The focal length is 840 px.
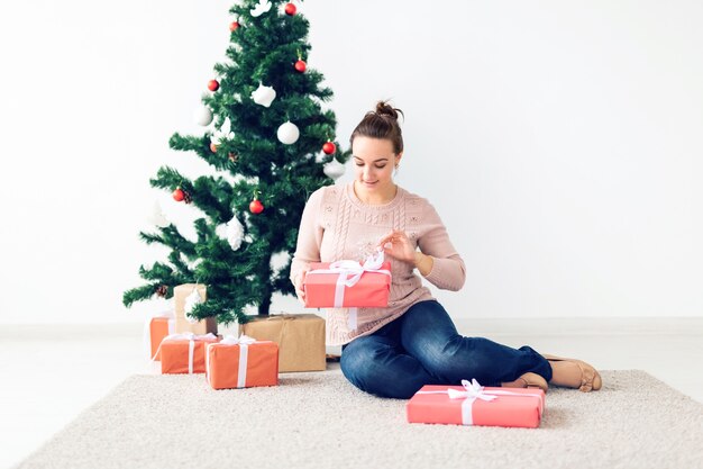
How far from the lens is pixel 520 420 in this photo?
2012 millimetres

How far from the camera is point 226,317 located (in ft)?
9.45

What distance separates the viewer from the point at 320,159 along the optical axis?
3555mm

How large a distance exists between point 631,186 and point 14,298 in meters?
2.75

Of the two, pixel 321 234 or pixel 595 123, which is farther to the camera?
pixel 595 123

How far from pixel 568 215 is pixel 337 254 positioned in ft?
5.09

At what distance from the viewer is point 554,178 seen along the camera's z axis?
3.73 m

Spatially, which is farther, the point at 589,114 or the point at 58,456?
the point at 589,114

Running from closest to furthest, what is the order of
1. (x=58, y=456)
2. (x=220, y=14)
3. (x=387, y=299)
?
1. (x=58, y=456)
2. (x=387, y=299)
3. (x=220, y=14)

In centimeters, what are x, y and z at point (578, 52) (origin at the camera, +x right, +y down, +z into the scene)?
(100, -80, 372)

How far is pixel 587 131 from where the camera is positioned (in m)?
3.73

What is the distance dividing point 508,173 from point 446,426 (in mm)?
1886

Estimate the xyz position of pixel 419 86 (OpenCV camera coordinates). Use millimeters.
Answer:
(296, -646, 3672)

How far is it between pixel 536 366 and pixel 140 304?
6.26 feet

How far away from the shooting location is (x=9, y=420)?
7.35 feet

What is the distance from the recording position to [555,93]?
371 cm

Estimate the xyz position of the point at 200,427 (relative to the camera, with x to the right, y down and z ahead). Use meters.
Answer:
(-0.37, 0.47, 2.05)

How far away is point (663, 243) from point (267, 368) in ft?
6.80

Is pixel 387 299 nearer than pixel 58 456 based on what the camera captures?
No

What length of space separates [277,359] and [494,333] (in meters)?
1.42

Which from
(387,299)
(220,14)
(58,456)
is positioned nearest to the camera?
(58,456)

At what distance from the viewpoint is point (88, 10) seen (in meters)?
3.62

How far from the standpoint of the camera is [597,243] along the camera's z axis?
3742mm
